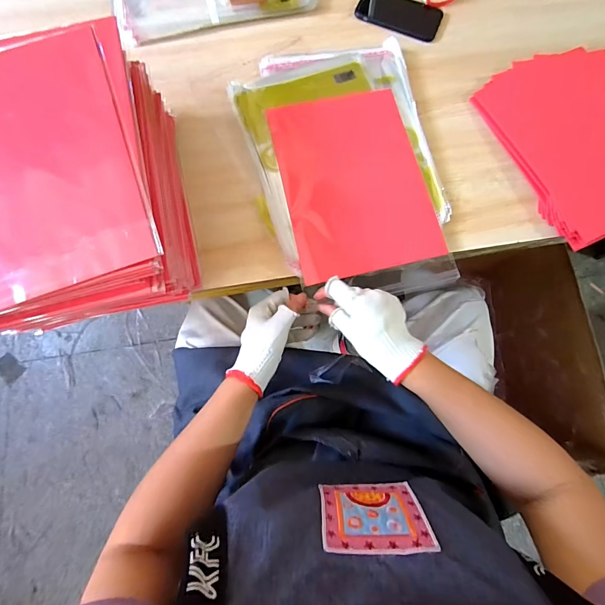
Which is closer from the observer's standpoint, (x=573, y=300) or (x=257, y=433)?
(x=257, y=433)

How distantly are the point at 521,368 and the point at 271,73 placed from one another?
3.451 ft

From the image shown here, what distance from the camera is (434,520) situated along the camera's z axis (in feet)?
0.911

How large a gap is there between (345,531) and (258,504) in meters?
0.069

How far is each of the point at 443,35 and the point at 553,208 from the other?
1.200ft

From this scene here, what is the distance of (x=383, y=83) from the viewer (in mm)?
512

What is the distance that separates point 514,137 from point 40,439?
156.7 cm

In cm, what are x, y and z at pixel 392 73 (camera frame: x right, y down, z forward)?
(14.6, -37.4, 51.0)

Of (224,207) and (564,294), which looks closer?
(224,207)

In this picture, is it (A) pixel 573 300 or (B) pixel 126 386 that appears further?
(B) pixel 126 386

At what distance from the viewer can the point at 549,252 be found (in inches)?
34.01

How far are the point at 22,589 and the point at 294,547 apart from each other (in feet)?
4.667

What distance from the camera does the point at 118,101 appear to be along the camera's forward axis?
0.358m

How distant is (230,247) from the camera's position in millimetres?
502

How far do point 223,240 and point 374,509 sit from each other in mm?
376

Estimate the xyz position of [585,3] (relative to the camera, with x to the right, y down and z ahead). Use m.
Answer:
(0.534, -0.566, 0.554)

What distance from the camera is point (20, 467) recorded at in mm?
1238

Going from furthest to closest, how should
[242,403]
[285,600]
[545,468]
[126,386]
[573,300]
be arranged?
1. [126,386]
2. [573,300]
3. [242,403]
4. [545,468]
5. [285,600]

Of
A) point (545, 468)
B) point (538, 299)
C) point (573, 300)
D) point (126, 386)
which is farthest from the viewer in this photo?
point (126, 386)

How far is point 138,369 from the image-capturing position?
1.279m

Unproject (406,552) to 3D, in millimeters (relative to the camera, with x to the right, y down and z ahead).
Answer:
(73, 168, 251)

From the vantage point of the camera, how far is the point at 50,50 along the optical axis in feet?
1.232

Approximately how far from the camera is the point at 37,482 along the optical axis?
3.987ft
